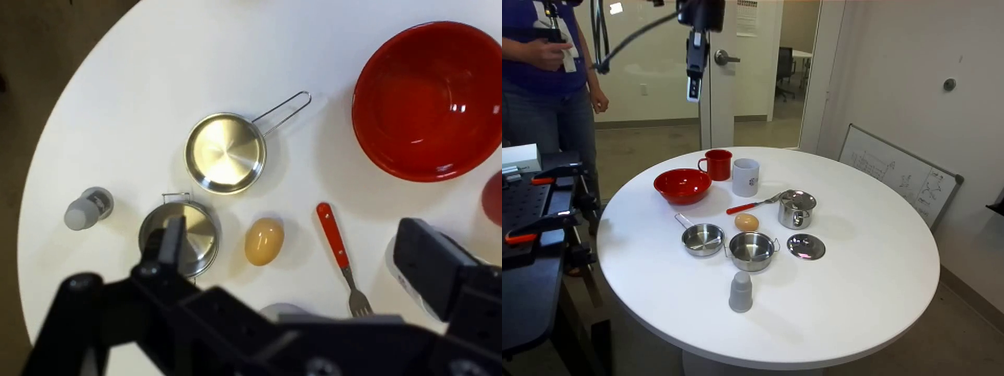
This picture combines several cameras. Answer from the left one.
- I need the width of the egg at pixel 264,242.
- Around 4.9 cm across.
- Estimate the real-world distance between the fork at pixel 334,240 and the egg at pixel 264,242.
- 9.0 cm
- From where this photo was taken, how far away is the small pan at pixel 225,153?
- It's 49.1 cm away.
